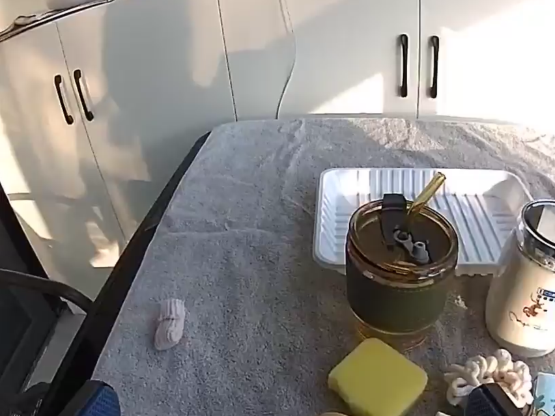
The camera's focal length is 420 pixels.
Question: Want the yellow sponge closer to the image centre? Push it from which side, left or right?
Answer: Right

Question: If a printed copy of the photo were rotated by 180 degrees twice, where would the yellow sponge be, right or left?
Answer: Right

Question: Scanning this image left to right, as in English, would you reach the green tumbler before or after the centre?
Answer: After

Question: Would you be wrong to say the green tumbler is in neither the centre nor the left of the picture?
Answer: No

